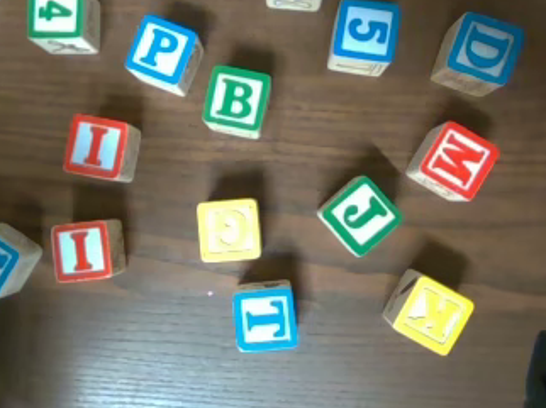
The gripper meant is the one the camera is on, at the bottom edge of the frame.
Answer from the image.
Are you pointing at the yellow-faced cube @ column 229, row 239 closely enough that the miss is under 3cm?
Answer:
no
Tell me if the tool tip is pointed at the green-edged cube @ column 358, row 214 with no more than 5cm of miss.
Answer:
no
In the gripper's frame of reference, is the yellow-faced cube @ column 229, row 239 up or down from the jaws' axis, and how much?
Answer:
down 6cm
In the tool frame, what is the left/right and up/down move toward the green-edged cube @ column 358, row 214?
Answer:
right 6cm, then down 5cm
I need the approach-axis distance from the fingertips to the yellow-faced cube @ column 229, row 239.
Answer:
17cm
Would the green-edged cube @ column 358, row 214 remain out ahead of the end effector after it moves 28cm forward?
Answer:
no
